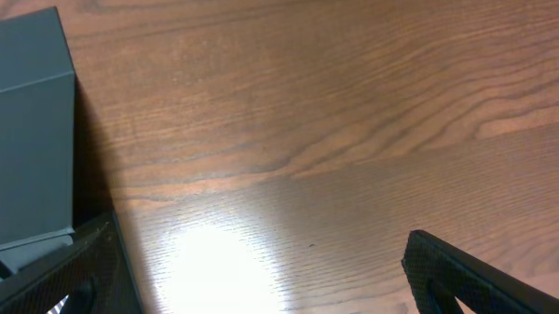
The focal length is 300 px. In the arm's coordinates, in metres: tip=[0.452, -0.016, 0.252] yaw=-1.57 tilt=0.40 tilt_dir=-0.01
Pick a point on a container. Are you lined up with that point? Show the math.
Container: at (14, 118)
Where the gripper would land: (258, 167)
Offset right in the picture: about -0.271 m
Offset up in the picture: about 0.054 m
Picture right, in the arm's axes = (cos(yaw), sin(yaw)) = (cos(-1.57), sin(-1.57)) = (0.001, -1.000)
Picture up, in the arm's axes = (-sin(yaw), cos(yaw)) = (1.000, 0.001)
Move = offset right * picture right + offset up * picture up = -0.271 * (0.001, -1.000) + 0.054 * (1.000, 0.001) = (0.054, 0.271) m
Goal = tip + move = (0.452, -0.016) + (0.054, 0.271) = (0.506, 0.255) m
Distance to move = sqrt(0.054^2 + 0.271^2) = 0.276 m
Lined up (within 0.02 m)? 0.276 >= 0.02, so no
